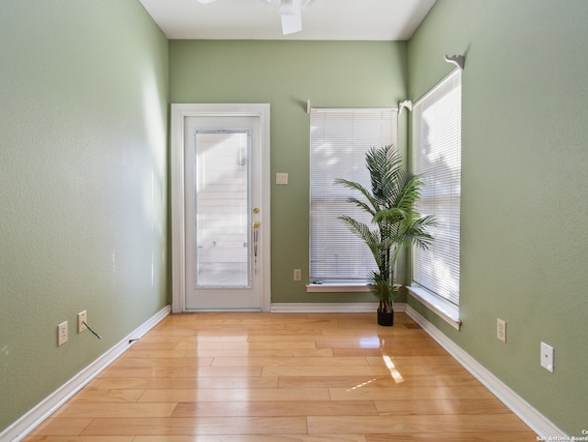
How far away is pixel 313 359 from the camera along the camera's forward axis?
2304 mm

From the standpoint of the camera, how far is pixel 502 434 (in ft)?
5.04

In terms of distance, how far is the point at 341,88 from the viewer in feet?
11.0

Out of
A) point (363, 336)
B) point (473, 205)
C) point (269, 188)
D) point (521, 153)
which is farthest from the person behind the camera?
point (269, 188)

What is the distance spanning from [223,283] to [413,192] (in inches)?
78.8

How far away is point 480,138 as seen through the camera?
207 centimetres

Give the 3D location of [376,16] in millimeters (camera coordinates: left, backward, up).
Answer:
(-706, -2909, 1745)

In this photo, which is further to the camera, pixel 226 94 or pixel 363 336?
pixel 226 94

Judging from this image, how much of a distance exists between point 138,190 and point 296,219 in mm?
1432

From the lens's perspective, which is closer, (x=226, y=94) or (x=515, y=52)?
(x=515, y=52)

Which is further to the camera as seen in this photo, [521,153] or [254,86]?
[254,86]

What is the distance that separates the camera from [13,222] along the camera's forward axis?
1.51m

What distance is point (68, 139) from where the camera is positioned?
1855 millimetres

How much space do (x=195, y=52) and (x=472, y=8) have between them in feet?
7.92

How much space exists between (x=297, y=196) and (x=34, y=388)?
238 centimetres

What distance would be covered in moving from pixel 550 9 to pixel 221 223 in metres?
2.83

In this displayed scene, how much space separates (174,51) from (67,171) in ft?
6.66

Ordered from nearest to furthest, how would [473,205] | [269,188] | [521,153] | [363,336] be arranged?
[521,153] < [473,205] < [363,336] < [269,188]

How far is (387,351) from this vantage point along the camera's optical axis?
7.97ft

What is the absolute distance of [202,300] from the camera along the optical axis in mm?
3435

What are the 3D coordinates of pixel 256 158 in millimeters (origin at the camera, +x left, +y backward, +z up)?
(370, -3399, 618)

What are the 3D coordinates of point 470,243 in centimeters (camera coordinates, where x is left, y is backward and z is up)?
(-113, -219, -15)

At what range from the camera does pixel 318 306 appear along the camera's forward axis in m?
3.39
